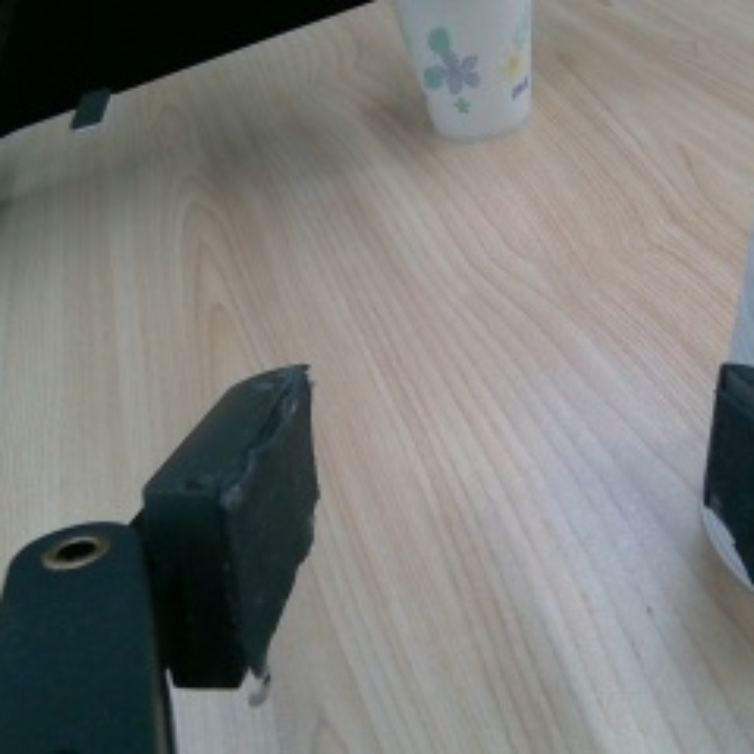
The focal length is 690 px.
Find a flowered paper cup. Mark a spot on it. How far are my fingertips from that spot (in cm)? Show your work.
Where the fingertips would meet: at (511, 416), depth ~ 11.2 cm
Flowered paper cup: at (466, 36), depth ~ 30.6 cm
Forward = object depth - fingertip depth = 30.6 - 11.2 = 19.4 cm
Right of the fingertips ~ -0.5 cm
Down from the fingertips ~ -16.0 cm
Distance = sqrt(forward**2 + right**2 + down**2) = sqrt(19.4**2 + (-0.5)**2 + (-16.0)**2) = 25.2 cm
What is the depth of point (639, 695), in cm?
17.4
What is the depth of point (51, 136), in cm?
44.4
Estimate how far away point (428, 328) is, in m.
0.27
